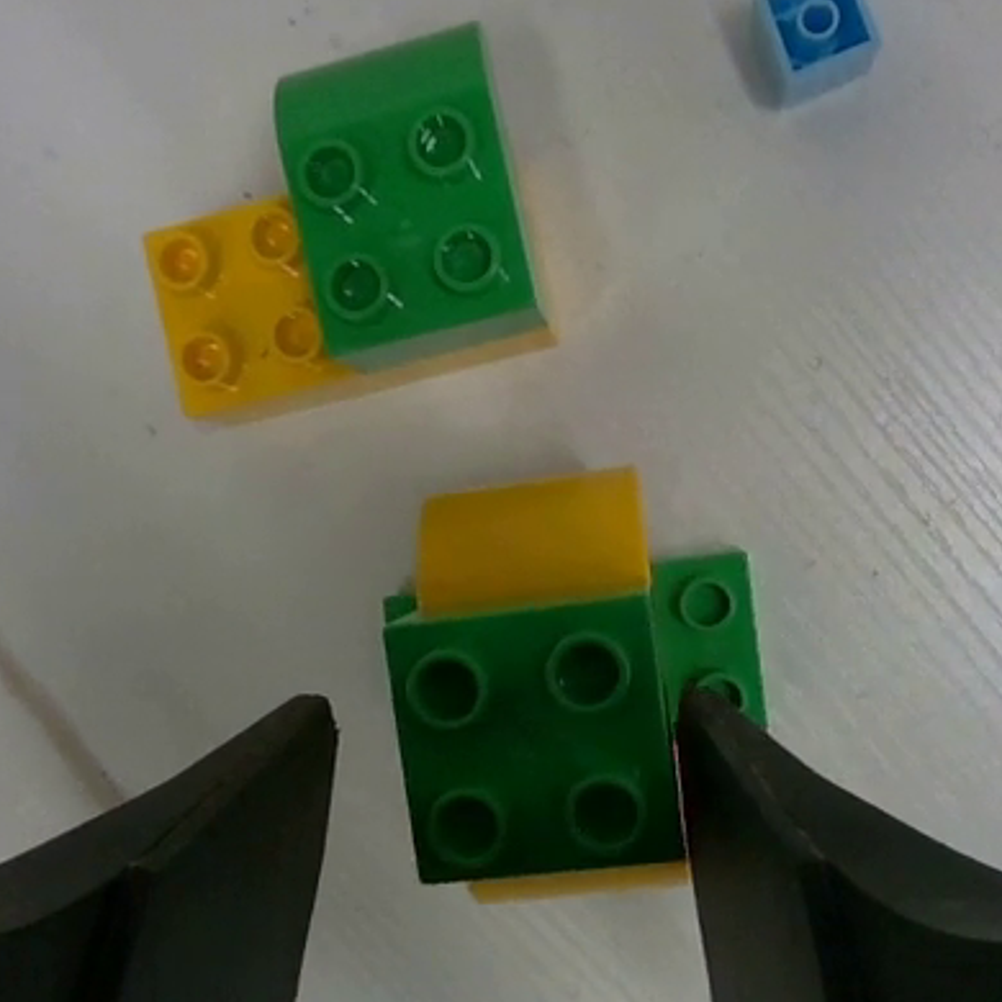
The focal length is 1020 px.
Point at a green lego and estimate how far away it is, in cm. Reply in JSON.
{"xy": [389, 132], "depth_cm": 14.3}
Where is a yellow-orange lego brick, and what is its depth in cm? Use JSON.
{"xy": [566, 538], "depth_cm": 14.0}
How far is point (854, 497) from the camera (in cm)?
17.4
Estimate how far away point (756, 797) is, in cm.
10.2
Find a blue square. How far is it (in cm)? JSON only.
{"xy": [818, 29], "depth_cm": 16.3}
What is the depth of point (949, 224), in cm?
16.9
